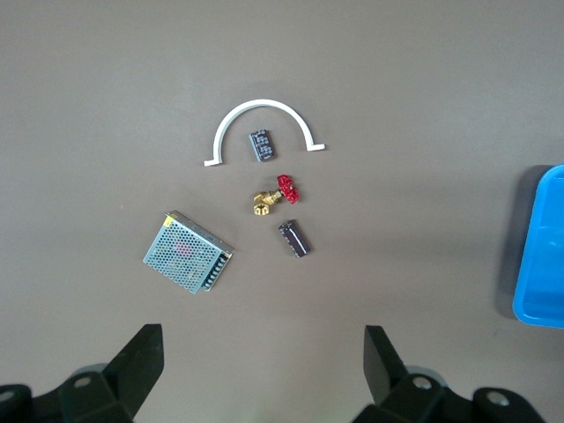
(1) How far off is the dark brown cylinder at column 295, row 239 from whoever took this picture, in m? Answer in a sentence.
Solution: From the lens, the dark brown cylinder at column 295, row 239 is about 0.573m away.
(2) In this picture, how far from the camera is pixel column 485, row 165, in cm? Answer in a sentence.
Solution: Relative to the camera, pixel column 485, row 165 sits at a depth of 54.6cm.
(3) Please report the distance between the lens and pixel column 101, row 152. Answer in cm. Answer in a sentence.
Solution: Pixel column 101, row 152 lies at roughly 60.1cm from the camera.
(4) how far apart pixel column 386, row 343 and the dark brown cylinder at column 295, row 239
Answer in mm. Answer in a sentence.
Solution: As the crow flies, pixel column 386, row 343 to the dark brown cylinder at column 295, row 239 is 441mm.
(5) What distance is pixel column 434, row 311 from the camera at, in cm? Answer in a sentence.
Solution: From the viewpoint of this photo, pixel column 434, row 311 is 59.9cm away.
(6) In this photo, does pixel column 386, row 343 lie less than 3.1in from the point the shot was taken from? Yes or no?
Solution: no
